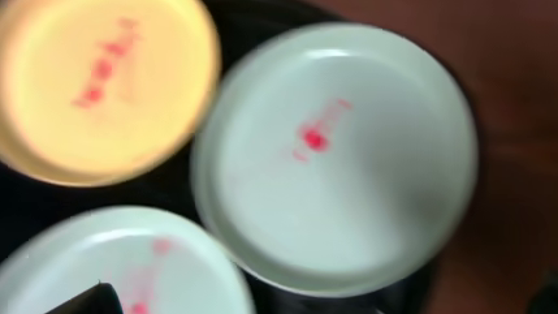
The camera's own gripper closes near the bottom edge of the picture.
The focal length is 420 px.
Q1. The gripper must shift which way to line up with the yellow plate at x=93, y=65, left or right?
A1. Left

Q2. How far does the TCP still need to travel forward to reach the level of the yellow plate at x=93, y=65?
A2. 260 millimeters

